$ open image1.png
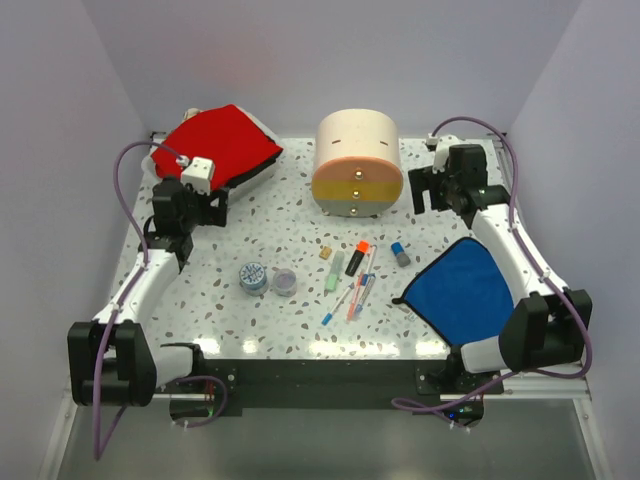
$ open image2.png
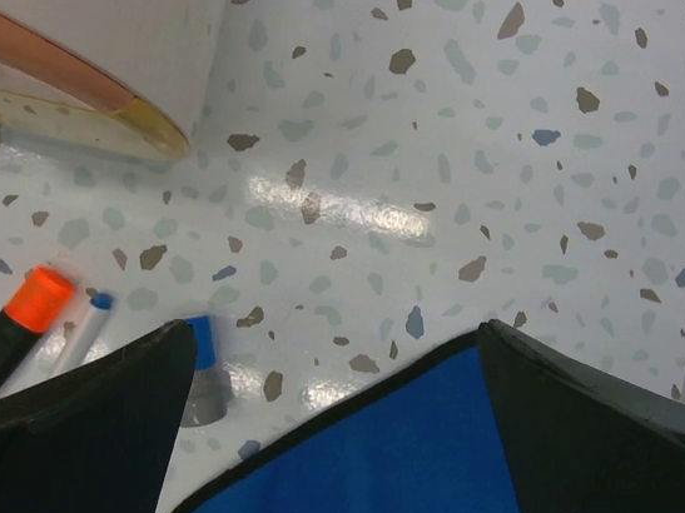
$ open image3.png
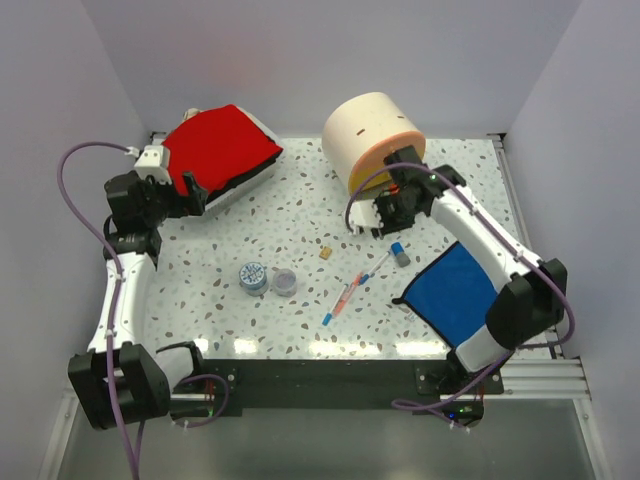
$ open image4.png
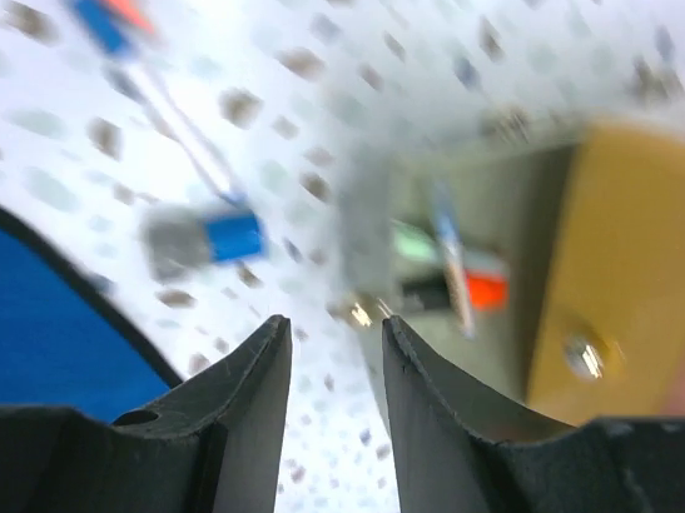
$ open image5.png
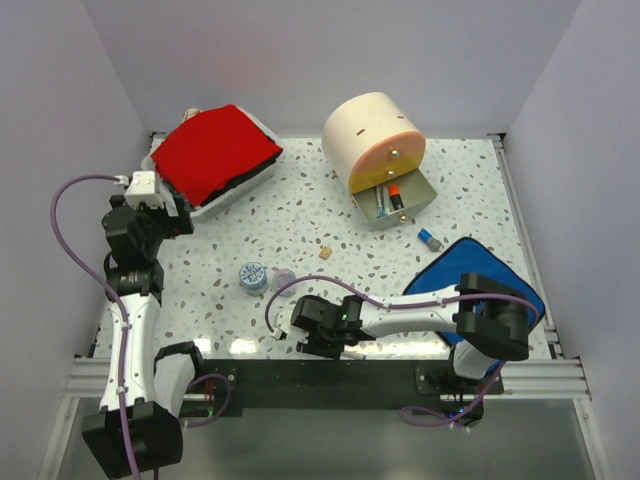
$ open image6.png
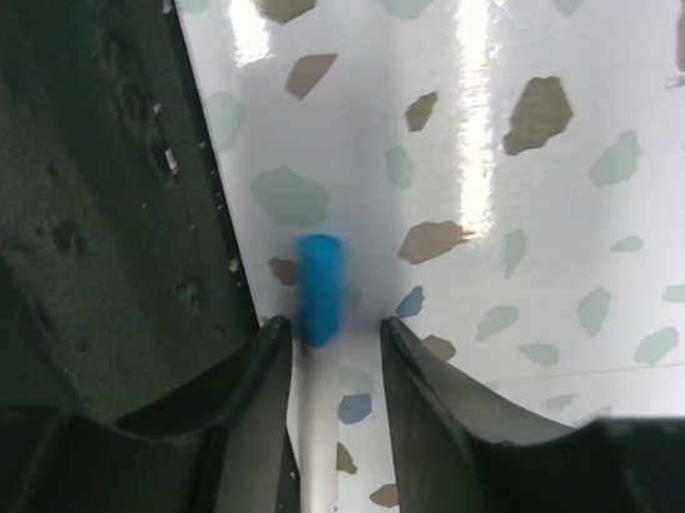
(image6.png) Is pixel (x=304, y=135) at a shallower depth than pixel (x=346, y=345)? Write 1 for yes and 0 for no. 1
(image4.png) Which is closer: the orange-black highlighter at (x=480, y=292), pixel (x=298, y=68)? Pixel (x=298, y=68).
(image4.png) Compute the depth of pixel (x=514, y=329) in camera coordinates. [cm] 37.8 centimetres.
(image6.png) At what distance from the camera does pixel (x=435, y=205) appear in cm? 13.2 centimetres.
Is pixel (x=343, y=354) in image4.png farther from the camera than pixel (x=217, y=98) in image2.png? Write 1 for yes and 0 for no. 1
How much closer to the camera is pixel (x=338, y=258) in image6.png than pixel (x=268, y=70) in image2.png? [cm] 17.8 centimetres.
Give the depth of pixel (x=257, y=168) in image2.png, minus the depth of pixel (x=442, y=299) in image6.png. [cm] 16.9 centimetres.
